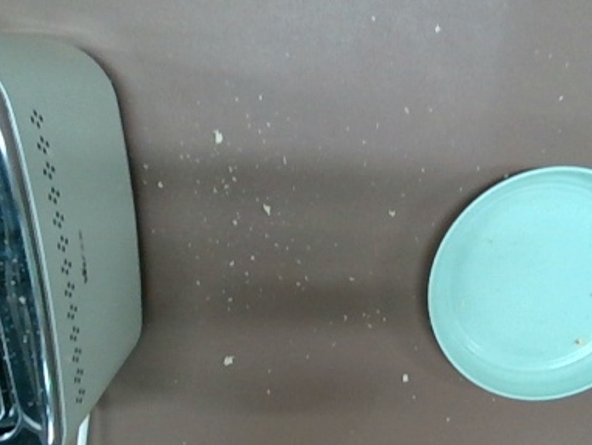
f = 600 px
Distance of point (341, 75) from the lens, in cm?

roughly 45.3 centimeters

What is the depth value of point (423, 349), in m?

roughly 0.502 meters

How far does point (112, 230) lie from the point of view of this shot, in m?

roughly 0.414 meters

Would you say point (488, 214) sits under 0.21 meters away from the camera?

no

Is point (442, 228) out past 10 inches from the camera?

yes

